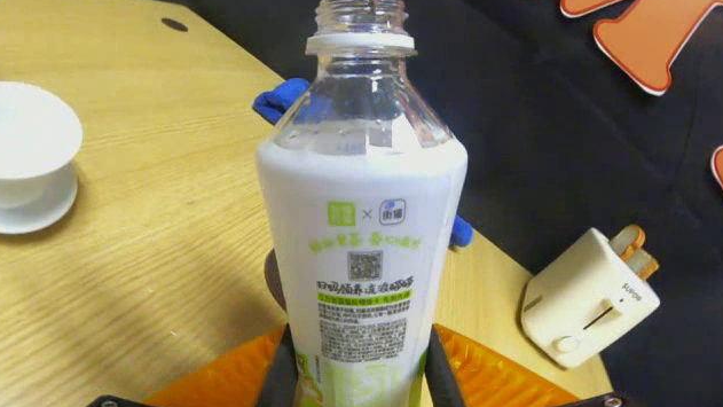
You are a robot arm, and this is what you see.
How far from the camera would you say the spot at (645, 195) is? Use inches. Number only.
12.5
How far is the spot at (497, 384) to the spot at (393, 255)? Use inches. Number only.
2.4
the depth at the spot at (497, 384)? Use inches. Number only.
3.4
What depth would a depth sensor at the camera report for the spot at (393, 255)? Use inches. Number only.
2.7
